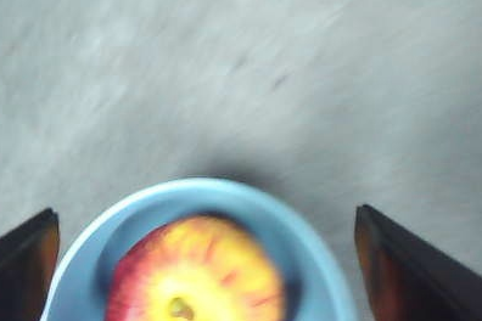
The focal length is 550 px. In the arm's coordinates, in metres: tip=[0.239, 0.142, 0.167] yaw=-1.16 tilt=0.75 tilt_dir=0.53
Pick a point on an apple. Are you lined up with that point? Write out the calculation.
Apple: at (191, 313)
Going straight down, the gripper lands at: (234, 259)
Gap right in the picture ≈ -0.016 m
Gap up in the picture ≈ -0.019 m
Picture right, in the arm's axes = (cos(yaw), sin(yaw)) = (cos(-1.16), sin(-1.16)) = (0.399, -0.917)
Picture up, in the arm's axes = (-sin(yaw), cos(yaw)) = (0.917, 0.399)
Move = gap right · picture right + gap up · picture up = -0.016 · (0.399, -0.917) + (-0.019) · (0.917, 0.399) = (-0.024, 0.007) m
New position = tip + move = (0.239, 0.142) + (-0.024, 0.007) = (0.215, 0.149) m
Distance to move = √((-0.024)² + 0.007²) = 0.025 m
Lined up (within 0.02 m)? 0.025 ≥ 0.02, so no
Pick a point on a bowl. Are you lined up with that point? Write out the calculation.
Bowl: at (326, 291)
Going straight down, the gripper lands at: (234, 259)
Gap right in the picture ≈ 0.036 m
Gap up in the picture ≈ -0.011 m
Picture right, in the arm's axes = (cos(yaw), sin(yaw)) = (cos(-1.16), sin(-1.16)) = (0.399, -0.917)
Picture up, in the arm's axes = (-sin(yaw), cos(yaw)) = (0.917, 0.399)
Move = gap right · picture right + gap up · picture up = 0.036 · (0.399, -0.917) + (-0.011) · (0.917, 0.399) = (0.004, -0.037) m
New position = tip + move = (0.239, 0.142) + (0.004, -0.037) = (0.243, 0.105) m
Distance to move = √(0.004² + (-0.037)²) = 0.037 m
Lined up (within 0.02 m)? 0.037 ≥ 0.02, so no
